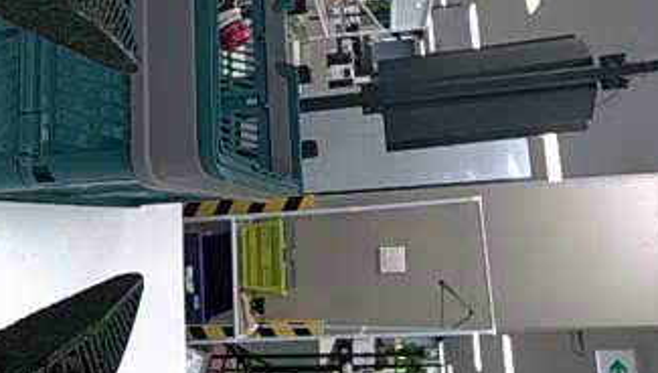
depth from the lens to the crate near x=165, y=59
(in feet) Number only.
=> 0.9
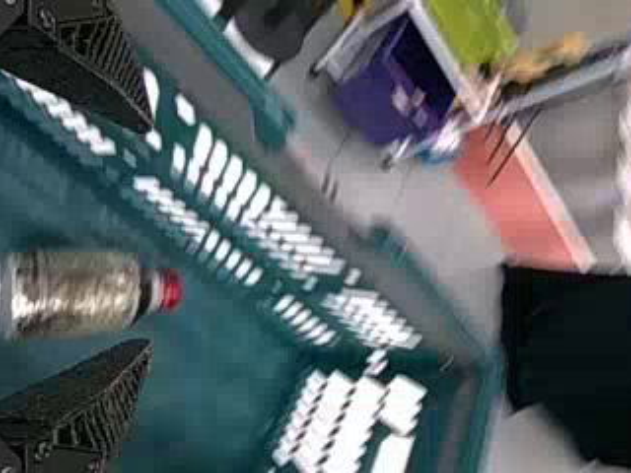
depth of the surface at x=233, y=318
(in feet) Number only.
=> 1.5
